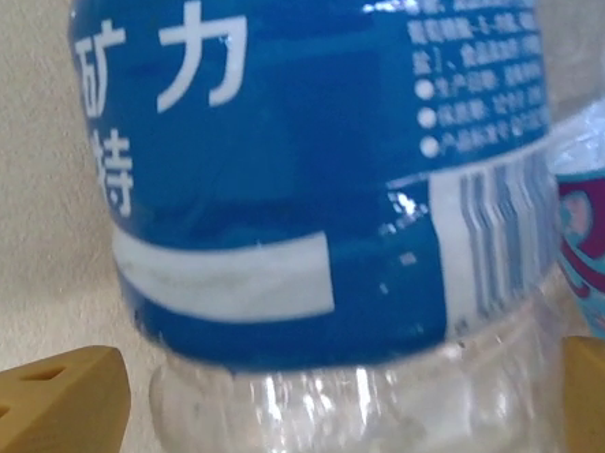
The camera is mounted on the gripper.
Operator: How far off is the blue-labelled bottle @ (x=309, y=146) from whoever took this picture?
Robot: 0.050 m
